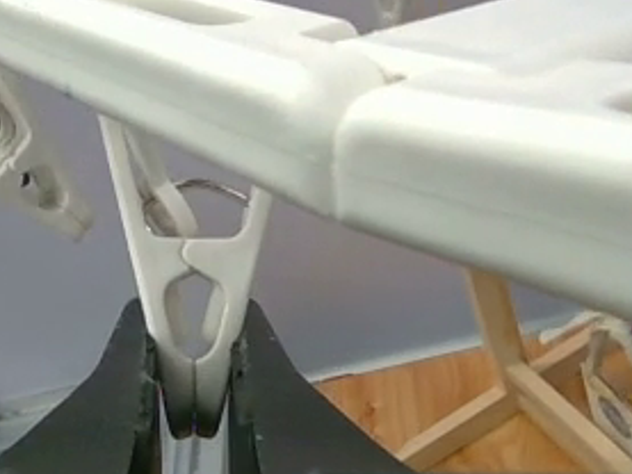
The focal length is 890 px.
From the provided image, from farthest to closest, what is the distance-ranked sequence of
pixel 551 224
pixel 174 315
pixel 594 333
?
1. pixel 594 333
2. pixel 174 315
3. pixel 551 224

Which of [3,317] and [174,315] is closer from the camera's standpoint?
[174,315]

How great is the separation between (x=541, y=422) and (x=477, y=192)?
1.982 feet

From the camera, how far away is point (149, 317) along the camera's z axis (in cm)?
12.0

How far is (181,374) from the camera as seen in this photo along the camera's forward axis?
0.12 m

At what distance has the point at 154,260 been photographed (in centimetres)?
11.6

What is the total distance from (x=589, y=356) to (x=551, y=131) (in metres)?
0.65

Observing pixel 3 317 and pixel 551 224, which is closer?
pixel 551 224

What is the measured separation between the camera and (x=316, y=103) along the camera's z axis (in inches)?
3.35

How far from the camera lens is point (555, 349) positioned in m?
0.69

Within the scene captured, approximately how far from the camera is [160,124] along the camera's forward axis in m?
0.10

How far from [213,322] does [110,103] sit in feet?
0.11

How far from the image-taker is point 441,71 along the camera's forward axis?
0.09 metres

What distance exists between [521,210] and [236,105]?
3.2 cm

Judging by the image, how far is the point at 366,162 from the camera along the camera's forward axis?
8.3cm

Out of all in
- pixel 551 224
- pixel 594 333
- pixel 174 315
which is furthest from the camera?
pixel 594 333

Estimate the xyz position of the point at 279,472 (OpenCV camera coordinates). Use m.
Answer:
(-0.003, 0.021, 0.079)

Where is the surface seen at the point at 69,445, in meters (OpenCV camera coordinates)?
(-0.024, 0.020, 0.085)

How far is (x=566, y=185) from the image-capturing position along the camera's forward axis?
0.235 ft

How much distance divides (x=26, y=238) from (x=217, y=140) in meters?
0.68

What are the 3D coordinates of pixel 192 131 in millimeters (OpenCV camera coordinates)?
(-14, -12, 98)

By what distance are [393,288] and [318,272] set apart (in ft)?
0.21
